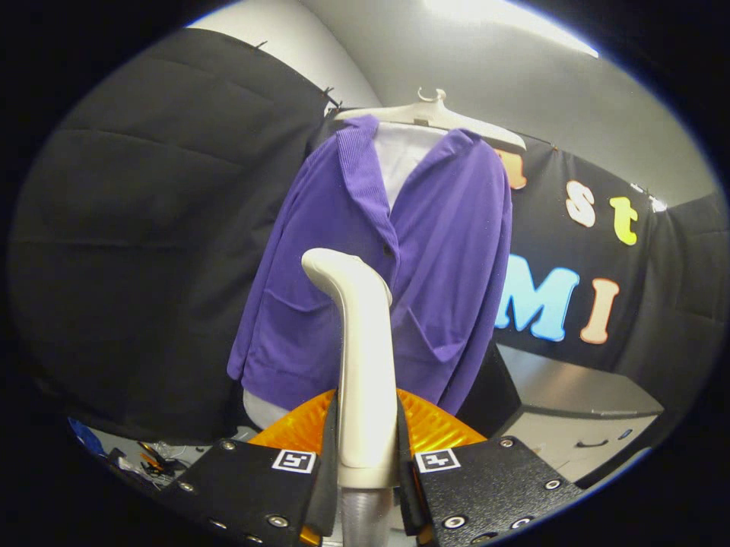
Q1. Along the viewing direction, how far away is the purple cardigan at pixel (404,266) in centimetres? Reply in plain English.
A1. Estimated at 31.2 centimetres.

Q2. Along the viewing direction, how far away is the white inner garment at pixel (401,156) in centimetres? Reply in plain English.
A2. Estimated at 35.5 centimetres.

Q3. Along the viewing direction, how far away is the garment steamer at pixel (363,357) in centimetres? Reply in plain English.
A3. Estimated at 12.6 centimetres.

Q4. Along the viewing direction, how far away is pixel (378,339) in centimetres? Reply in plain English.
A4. Estimated at 13.6 centimetres.

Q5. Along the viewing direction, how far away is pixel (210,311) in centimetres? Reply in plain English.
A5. Estimated at 77.1 centimetres.

